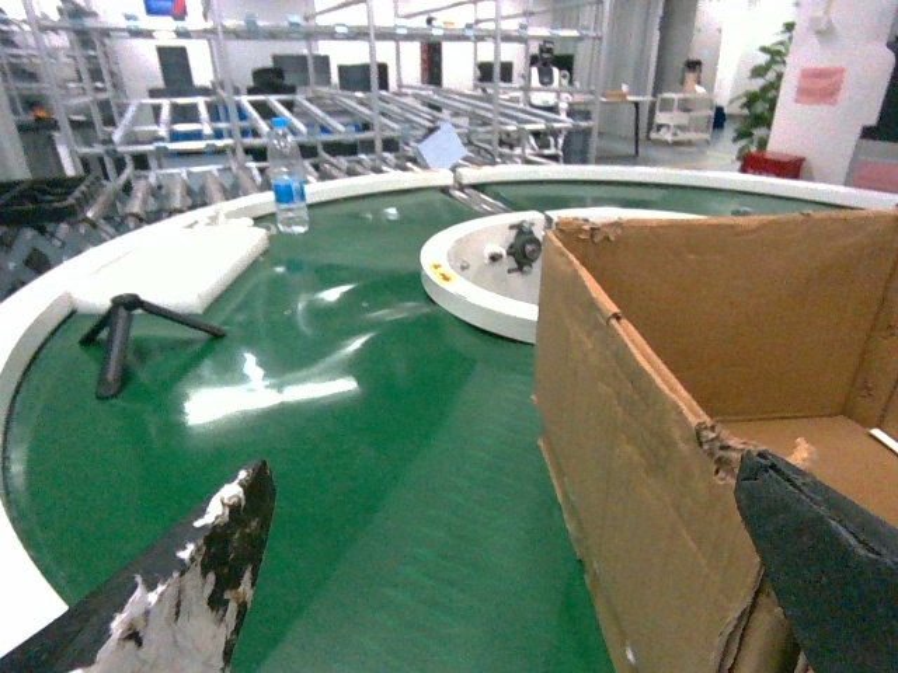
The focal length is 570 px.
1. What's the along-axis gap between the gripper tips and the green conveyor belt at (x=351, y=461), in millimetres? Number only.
311
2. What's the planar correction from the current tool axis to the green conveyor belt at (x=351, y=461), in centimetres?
left 10.6; down 27.4
